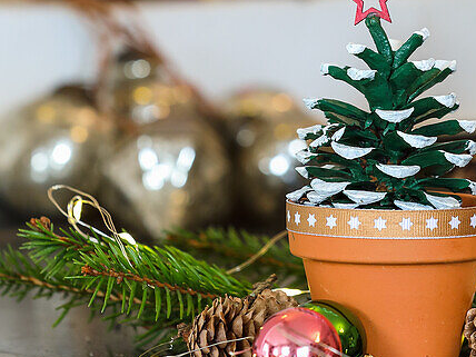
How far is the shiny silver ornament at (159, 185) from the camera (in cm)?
170.6
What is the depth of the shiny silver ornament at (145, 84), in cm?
188.1
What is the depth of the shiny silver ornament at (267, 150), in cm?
180.6
